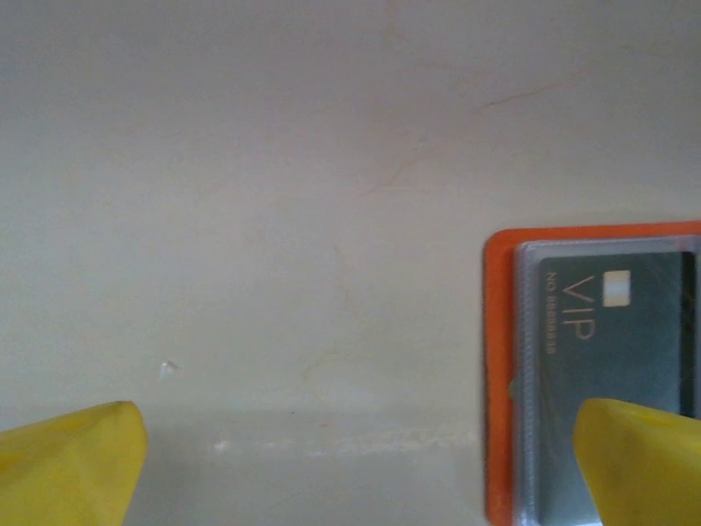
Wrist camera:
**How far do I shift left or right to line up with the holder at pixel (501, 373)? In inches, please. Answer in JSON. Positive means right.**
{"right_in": 1.8}

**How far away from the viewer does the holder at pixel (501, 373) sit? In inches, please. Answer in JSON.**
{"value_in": 5.4}

